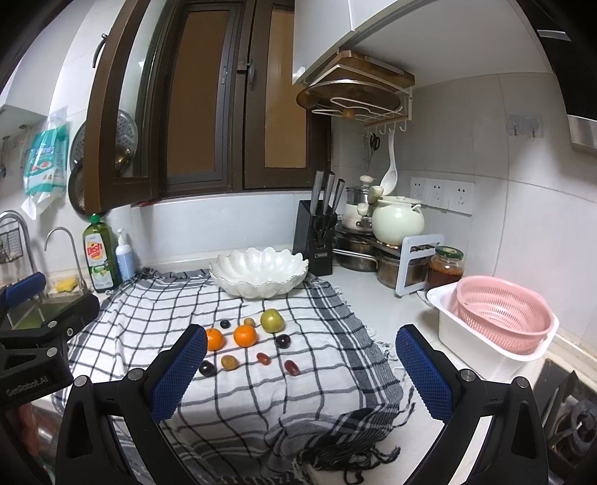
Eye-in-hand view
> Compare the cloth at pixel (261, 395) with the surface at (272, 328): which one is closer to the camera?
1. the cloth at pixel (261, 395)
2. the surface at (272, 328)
1.
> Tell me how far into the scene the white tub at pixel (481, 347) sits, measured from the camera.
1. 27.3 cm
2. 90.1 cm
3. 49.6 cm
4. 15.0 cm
1.
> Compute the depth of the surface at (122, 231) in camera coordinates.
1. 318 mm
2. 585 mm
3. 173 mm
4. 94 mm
2.
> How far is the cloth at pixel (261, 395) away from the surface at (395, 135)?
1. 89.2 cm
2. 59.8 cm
1.
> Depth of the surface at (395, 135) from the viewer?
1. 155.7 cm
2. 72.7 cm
2.
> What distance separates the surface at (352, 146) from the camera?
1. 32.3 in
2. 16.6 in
1.
